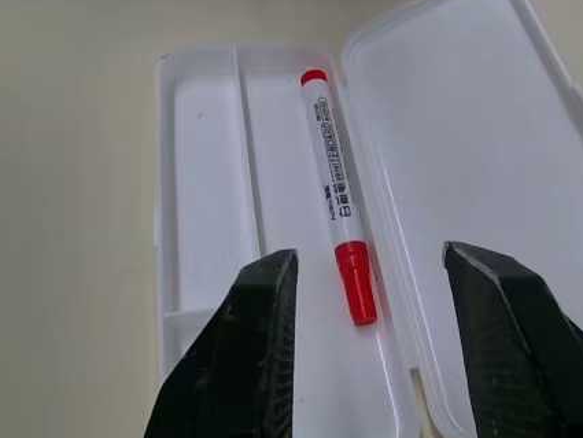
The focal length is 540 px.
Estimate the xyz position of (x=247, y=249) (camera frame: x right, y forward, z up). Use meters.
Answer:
(-0.018, 0.225, -0.012)

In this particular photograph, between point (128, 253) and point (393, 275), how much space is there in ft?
0.35

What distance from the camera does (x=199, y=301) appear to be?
0.699ft

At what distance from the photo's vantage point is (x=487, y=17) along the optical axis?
0.23 meters

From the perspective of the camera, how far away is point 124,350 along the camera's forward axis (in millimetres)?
203

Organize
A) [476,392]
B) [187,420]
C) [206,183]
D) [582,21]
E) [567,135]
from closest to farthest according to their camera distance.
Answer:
[187,420] → [476,392] → [567,135] → [206,183] → [582,21]

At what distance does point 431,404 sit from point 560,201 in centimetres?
8.5

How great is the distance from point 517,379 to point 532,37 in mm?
182

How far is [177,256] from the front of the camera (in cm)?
22.1

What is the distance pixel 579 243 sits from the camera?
17.7cm

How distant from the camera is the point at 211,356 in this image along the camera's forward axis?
0.07 metres

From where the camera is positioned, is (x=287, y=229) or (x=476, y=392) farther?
(x=287, y=229)

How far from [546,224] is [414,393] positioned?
0.256 ft

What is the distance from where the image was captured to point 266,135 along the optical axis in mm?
253

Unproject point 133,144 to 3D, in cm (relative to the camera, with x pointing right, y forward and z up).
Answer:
(-7.0, 24.6, 3.3)

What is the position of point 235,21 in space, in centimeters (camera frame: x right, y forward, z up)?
(-3.0, 28.8, 10.5)

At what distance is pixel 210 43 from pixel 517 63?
5.99 inches

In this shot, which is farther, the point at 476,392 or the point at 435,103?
the point at 435,103

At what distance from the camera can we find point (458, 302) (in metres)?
0.10

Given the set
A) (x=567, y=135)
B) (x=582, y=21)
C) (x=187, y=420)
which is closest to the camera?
(x=187, y=420)

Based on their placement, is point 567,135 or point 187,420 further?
point 567,135

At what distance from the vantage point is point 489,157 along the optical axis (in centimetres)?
20.6
